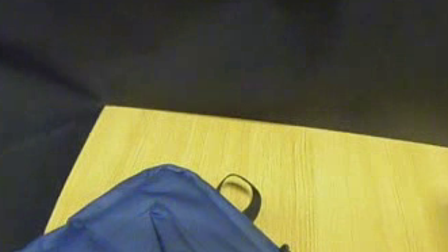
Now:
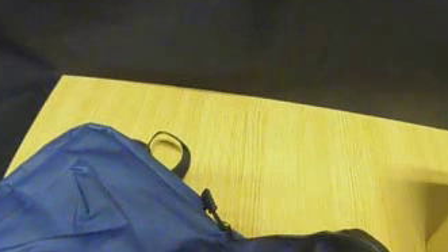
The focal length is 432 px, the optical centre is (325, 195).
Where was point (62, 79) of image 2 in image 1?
[106, 109]
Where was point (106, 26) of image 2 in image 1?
[154, 56]
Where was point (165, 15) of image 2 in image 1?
[216, 45]
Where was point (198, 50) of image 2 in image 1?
[247, 80]
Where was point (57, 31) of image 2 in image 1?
[104, 60]
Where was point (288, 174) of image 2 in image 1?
[341, 200]
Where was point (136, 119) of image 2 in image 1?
[184, 150]
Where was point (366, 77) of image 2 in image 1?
[411, 104]
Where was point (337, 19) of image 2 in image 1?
[386, 48]
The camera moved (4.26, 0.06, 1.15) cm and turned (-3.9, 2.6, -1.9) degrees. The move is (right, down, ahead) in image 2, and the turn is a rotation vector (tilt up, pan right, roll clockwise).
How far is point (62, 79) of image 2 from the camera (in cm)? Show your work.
In image 1: (106, 109)
Lens distortion: too large to triangulate
Estimated depth ≈ 53.1 cm
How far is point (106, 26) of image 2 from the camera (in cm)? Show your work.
In image 1: (154, 56)
Lens distortion: too large to triangulate
Estimated depth ≈ 43.9 cm
